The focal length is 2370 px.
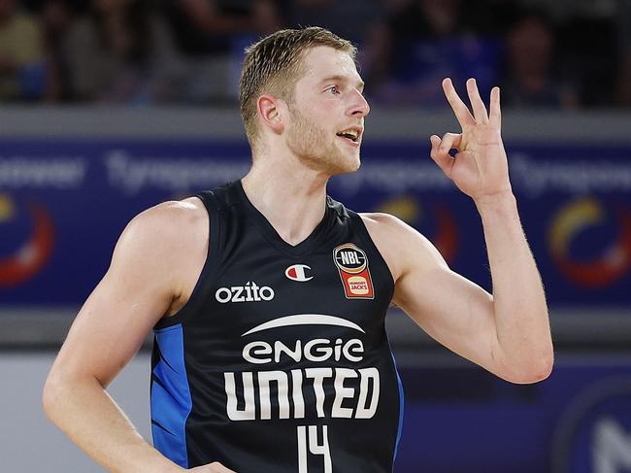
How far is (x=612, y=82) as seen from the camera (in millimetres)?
16016

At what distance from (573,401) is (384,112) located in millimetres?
2074

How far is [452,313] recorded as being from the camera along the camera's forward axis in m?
7.20

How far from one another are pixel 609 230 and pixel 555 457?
174 centimetres

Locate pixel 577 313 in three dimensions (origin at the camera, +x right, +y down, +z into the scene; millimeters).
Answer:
(1552, 455, 14039)

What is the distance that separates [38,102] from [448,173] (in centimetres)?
745

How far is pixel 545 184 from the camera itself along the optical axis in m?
14.1

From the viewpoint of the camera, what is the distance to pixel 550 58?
15.9m

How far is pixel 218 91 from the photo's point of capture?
14805 millimetres

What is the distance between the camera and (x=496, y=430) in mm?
13172

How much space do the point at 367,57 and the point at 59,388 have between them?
9.19m

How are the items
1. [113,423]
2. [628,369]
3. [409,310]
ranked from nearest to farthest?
[113,423] < [409,310] < [628,369]

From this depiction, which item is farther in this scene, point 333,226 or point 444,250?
point 444,250

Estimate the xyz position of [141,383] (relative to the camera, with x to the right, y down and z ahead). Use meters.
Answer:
(-0.93, 0.78, 12.56)

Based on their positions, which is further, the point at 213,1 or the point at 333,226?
the point at 213,1

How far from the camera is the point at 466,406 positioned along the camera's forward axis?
43.4 feet

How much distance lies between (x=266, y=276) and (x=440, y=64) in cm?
844

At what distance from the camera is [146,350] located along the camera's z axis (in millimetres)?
13023

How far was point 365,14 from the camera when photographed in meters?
15.7

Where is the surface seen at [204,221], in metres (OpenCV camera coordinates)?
(-0.33, -0.04, 6.96)

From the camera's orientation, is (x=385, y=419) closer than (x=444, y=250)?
Yes

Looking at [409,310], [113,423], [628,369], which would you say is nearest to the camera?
[113,423]

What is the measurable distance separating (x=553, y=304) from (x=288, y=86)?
712cm
